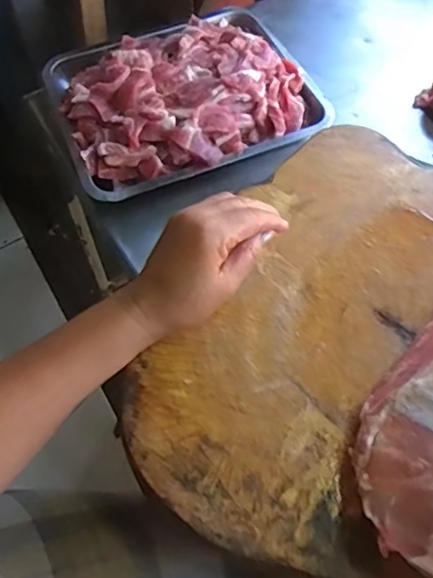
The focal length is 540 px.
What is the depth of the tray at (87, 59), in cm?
66.2
